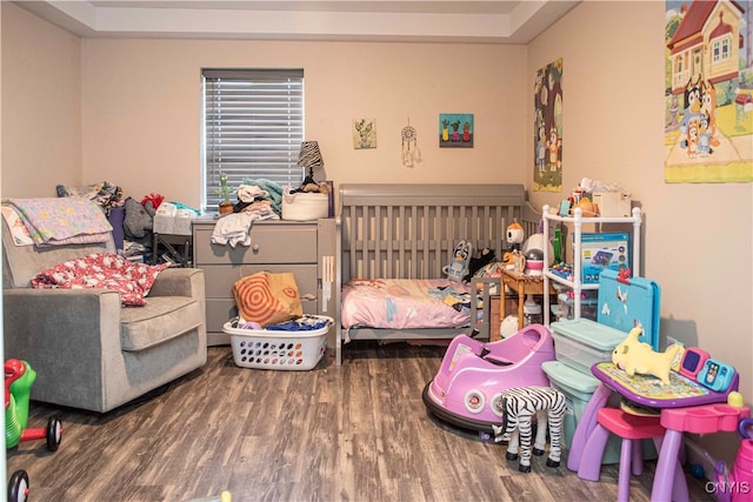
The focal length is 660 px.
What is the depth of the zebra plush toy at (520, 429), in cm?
252.0
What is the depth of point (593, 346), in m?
2.625
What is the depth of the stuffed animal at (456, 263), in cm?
457.4
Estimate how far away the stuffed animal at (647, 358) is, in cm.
220.5
